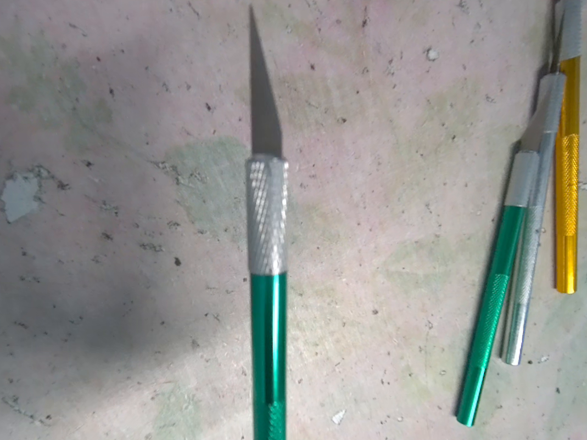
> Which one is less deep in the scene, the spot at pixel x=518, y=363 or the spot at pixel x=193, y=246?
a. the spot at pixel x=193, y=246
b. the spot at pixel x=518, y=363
a.
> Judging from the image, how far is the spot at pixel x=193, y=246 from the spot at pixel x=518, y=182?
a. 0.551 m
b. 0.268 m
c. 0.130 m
c.
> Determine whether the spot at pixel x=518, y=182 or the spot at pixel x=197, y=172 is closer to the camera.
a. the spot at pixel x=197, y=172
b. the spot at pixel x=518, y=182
a.
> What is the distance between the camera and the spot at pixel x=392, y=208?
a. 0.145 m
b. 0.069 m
a.
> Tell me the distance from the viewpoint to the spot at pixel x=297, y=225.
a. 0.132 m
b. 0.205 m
a.
